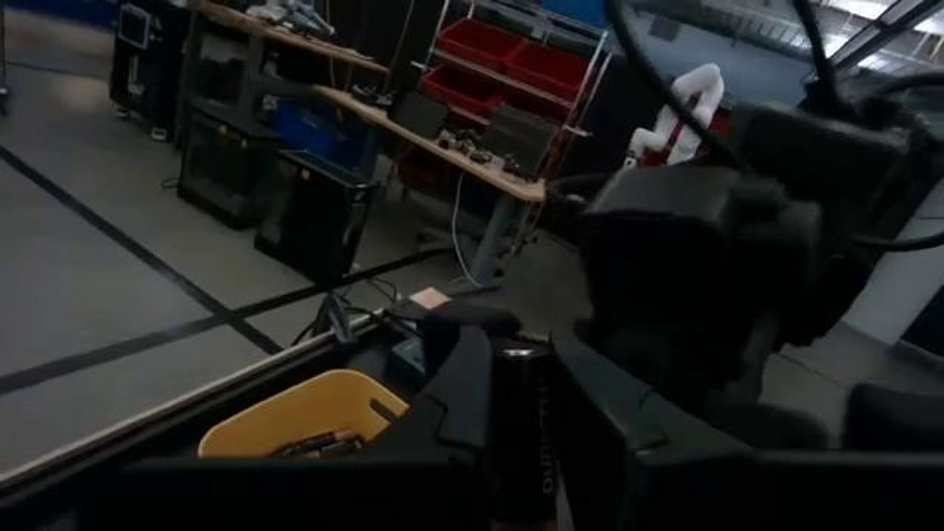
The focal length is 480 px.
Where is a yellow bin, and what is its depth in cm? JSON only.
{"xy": [322, 406], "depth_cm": 39.7}
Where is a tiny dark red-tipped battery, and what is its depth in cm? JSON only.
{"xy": [522, 368], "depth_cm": 9.4}
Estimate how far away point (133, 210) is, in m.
2.38
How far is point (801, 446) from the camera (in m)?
0.12
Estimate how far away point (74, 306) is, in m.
1.66
